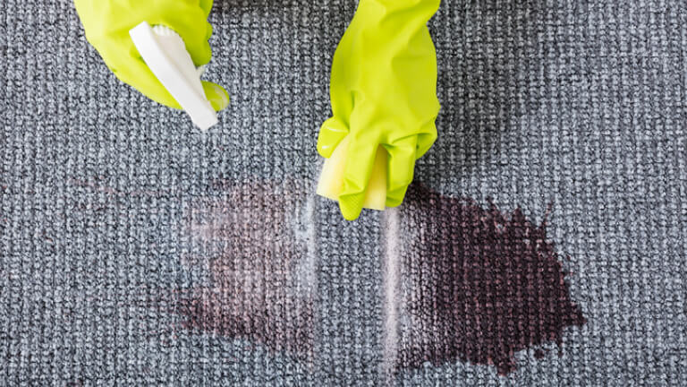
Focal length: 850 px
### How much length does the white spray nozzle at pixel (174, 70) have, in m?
0.10

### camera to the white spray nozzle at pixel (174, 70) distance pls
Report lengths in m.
0.68

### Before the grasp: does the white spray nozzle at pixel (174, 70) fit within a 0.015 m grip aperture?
No

